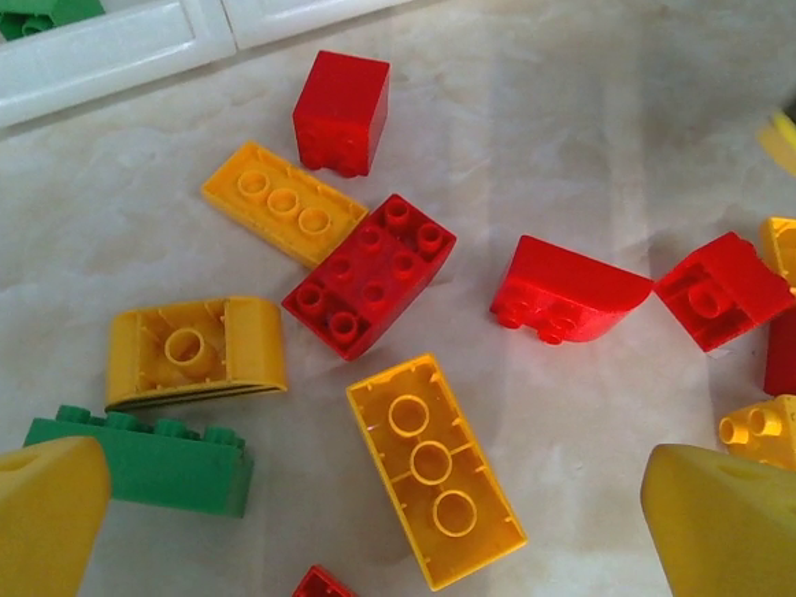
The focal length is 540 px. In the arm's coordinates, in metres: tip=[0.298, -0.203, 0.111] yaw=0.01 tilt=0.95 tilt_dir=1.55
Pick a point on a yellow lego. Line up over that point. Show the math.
Yellow lego: pixel (459, 525)
Spot straight below the gripper: (361, 513)
Error right in the image ≈ 0.029 m
Error up in the image ≈ -0.005 m
Image right, in the arm's axes = (cos(yaw), sin(yaw)) = (cos(0.01), sin(0.01)) = (1.000, 0.010)
Image up, in the arm's axes = (-sin(yaw), cos(yaw)) = (-0.010, 1.000)
Move = error right × image right + error up × image up = 0.029 × (1.000, 0.010) + (-0.005) × (-0.010, 1.000) = (0.029, -0.005) m
New position = tip + move = (0.298, -0.203) + (0.029, -0.005) = (0.327, -0.208) m
Length of the move = √(0.029² + (-0.005)²) = 0.029 m
Lined up already (within 0.02 m)? 0.029 ≥ 0.02, so no
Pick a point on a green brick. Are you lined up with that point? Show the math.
Green brick: pixel (162, 463)
Spot straight below the gripper: (361, 513)
Error right in the image ≈ -0.059 m
Error up in the image ≈ 0.011 m
Image right, in the arm's axes = (cos(yaw), sin(yaw)) = (cos(0.01), sin(0.01)) = (1.000, 0.010)
Image up, in the arm's axes = (-sin(yaw), cos(yaw)) = (-0.010, 1.000)
Move = error right × image right + error up × image up = -0.059 × (1.000, 0.010) + 0.011 × (-0.010, 1.000) = (-0.059, 0.010) m
New position = tip + move = (0.298, -0.203) + (-0.059, 0.010) = (0.239, -0.193) m
Length of the move = √((-0.059)² + 0.010²) = 0.060 m
Lined up (within 0.02 m)? 0.060 ≥ 0.02, so no
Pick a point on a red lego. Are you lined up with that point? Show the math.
Red lego: pixel (359, 289)
Spot straight below the gripper: (361, 513)
Error right in the image ≈ -0.002 m
Error up in the image ≈ 0.072 m
Image right, in the arm's axes = (cos(yaw), sin(yaw)) = (cos(0.01), sin(0.01)) = (1.000, 0.010)
Image up, in the arm's axes = (-sin(yaw), cos(yaw)) = (-0.010, 1.000)
Move = error right × image right + error up × image up = -0.002 × (1.000, 0.010) + 0.072 × (-0.010, 1.000) = (-0.003, 0.072) m
New position = tip + move = (0.298, -0.203) + (-0.003, 0.072) = (0.295, -0.131) m
Length of the move = √((-0.003)² + 0.072²) = 0.072 m
Lined up (within 0.02 m)? 0.072 ≥ 0.02, so no
